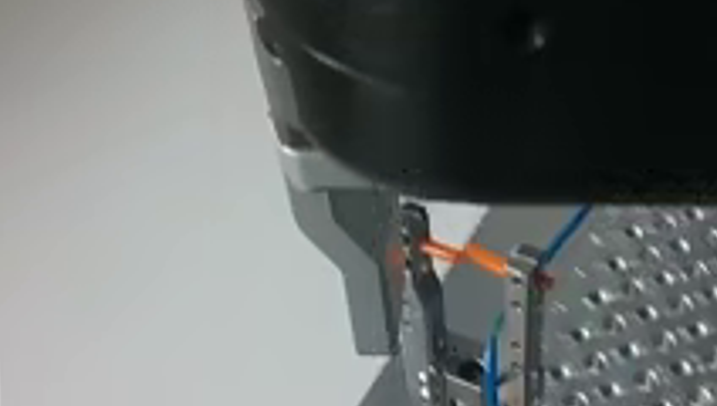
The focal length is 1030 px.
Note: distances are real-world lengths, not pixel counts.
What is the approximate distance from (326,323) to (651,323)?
0.419 ft

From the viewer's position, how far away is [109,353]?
16.25 inches

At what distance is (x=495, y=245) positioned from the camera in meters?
0.42

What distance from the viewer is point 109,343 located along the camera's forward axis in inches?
16.40

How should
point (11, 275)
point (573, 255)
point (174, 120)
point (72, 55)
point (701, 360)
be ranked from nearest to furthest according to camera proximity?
point (701, 360) < point (573, 255) < point (11, 275) < point (174, 120) < point (72, 55)

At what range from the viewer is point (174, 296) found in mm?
431

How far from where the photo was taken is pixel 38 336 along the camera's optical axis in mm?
423

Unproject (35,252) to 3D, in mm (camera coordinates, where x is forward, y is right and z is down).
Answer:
(457, -134, 22)

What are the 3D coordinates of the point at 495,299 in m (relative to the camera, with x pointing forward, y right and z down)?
(0.399, 0.053, 0.038)

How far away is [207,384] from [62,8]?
27.5 centimetres

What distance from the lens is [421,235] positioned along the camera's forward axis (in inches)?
8.07

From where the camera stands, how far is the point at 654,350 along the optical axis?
1.216ft

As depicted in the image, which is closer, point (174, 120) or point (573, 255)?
point (573, 255)

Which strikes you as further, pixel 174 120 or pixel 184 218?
pixel 174 120

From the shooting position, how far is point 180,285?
1.428ft

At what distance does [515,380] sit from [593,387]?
160 mm

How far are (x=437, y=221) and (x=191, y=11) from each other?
210mm

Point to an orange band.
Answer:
(461, 255)
